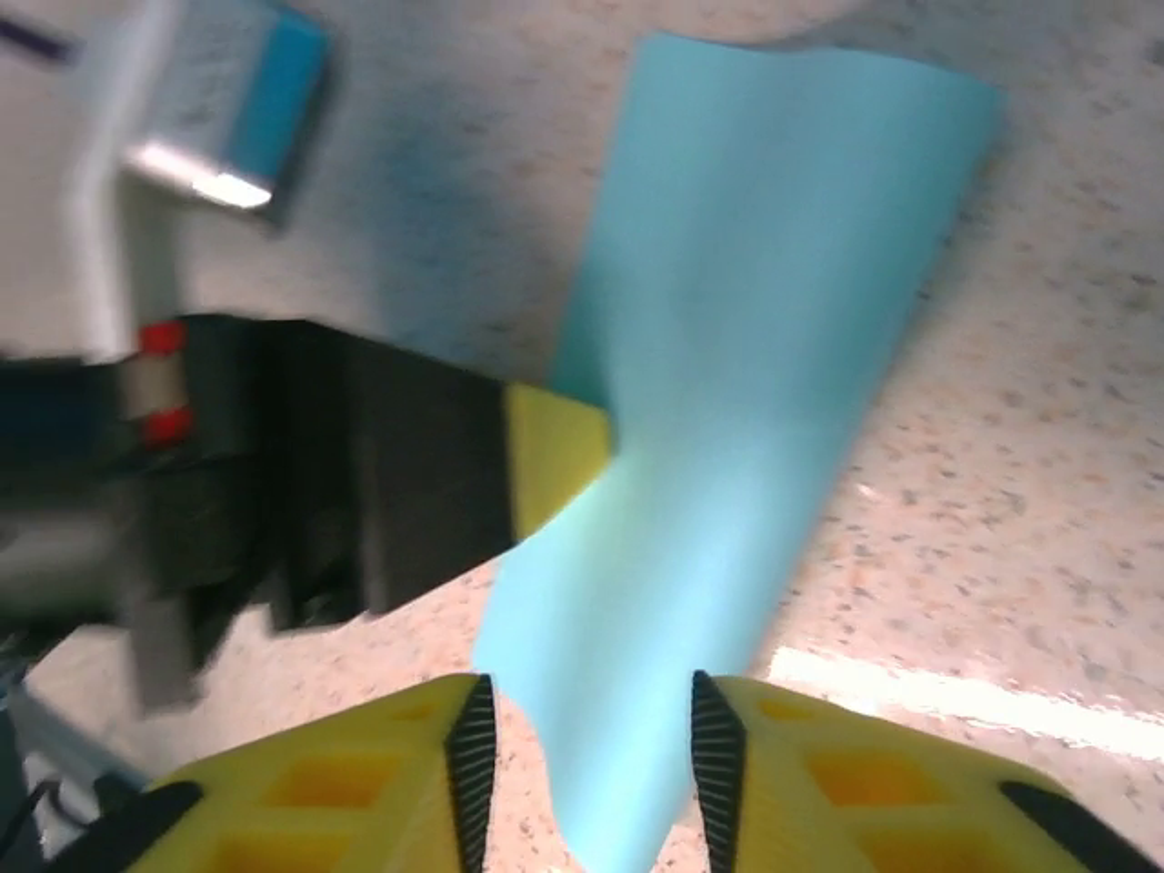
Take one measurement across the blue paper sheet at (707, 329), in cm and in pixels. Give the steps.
Physical size ≈ 19.4 cm
Opposite edges: (530, 716), (834, 52)
Size in the image = √((834 - 530)² + (716 - 52)²) = 730 px
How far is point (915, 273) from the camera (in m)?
0.137
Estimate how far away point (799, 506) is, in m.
0.159
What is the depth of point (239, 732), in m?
0.355
